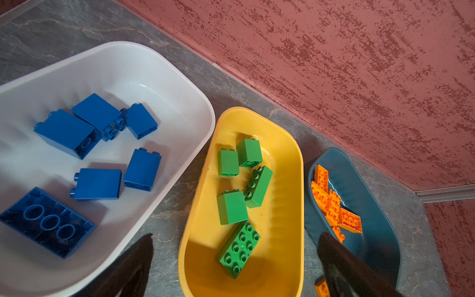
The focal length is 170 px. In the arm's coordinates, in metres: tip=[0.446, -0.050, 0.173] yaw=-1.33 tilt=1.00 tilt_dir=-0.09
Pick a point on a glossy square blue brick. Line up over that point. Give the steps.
Glossy square blue brick: at (98, 186)
Where the gripper would land: (179, 239)
Error right in the picture ≈ -0.100 m
Error up in the picture ≈ 0.052 m
Picture right, in the arm's axes = (cos(yaw), sin(yaw)) = (cos(-1.33), sin(-1.33)) = (0.238, -0.971)
Picture up, in the arm's axes = (-sin(yaw), cos(yaw)) = (0.971, 0.238)
Move = error right * picture right + error up * picture up = -0.100 * (0.238, -0.971) + 0.052 * (0.971, 0.238) = (0.027, 0.109) m
Goal = tip + move = (0.446, -0.050) + (0.027, 0.109) = (0.473, 0.059) m
Distance to move = sqrt(0.027^2 + 0.109^2) = 0.112 m
Lined up before the move (within 0.02 m)? 0.112 >= 0.02, so no
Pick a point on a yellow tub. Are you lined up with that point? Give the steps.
Yellow tub: at (271, 275)
Where the gripper would land: (179, 239)
Error right in the picture ≈ 0.133 m
Error up in the picture ≈ -0.045 m
Picture right, in the arm's axes = (cos(yaw), sin(yaw)) = (cos(-1.33), sin(-1.33)) = (0.238, -0.971)
Picture up, in the arm's axes = (-sin(yaw), cos(yaw)) = (0.971, 0.238)
Move = error right * picture right + error up * picture up = 0.133 * (0.238, -0.971) + (-0.045) * (0.971, 0.238) = (-0.012, -0.140) m
Goal = tip + move = (0.446, -0.050) + (-0.012, -0.140) = (0.434, -0.190) m
Distance to move = sqrt((-0.012)^2 + (-0.140)^2) = 0.141 m
Lined up (within 0.02 m)? 0.141 >= 0.02, so no
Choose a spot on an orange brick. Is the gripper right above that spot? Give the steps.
Orange brick: at (348, 220)
Where the gripper would land: (179, 239)
Error right in the picture ≈ 0.342 m
Error up in the picture ≈ 0.029 m
Picture right, in the arm's axes = (cos(yaw), sin(yaw)) = (cos(-1.33), sin(-1.33)) = (0.238, -0.971)
Picture up, in the arm's axes = (-sin(yaw), cos(yaw)) = (0.971, 0.238)
Move = error right * picture right + error up * picture up = 0.342 * (0.238, -0.971) + 0.029 * (0.971, 0.238) = (0.110, -0.325) m
Goal = tip + move = (0.446, -0.050) + (0.110, -0.325) = (0.556, -0.375) m
Distance to move = sqrt(0.110^2 + (-0.325)^2) = 0.343 m
Lined up (within 0.02 m)? 0.343 >= 0.02, so no
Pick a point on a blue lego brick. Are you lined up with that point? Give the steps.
Blue lego brick: at (65, 131)
Where the gripper would land: (179, 239)
Error right in the picture ≈ -0.140 m
Error up in the picture ≈ 0.100 m
Picture right, in the arm's axes = (cos(yaw), sin(yaw)) = (cos(-1.33), sin(-1.33)) = (0.238, -0.971)
Picture up, in the arm's axes = (-sin(yaw), cos(yaw)) = (0.971, 0.238)
Move = error right * picture right + error up * picture up = -0.140 * (0.238, -0.971) + 0.100 * (0.971, 0.238) = (0.064, 0.160) m
Goal = tip + move = (0.446, -0.050) + (0.064, 0.160) = (0.510, 0.110) m
Distance to move = sqrt(0.064^2 + 0.160^2) = 0.172 m
Lined up (within 0.02 m)? 0.172 >= 0.02, so no
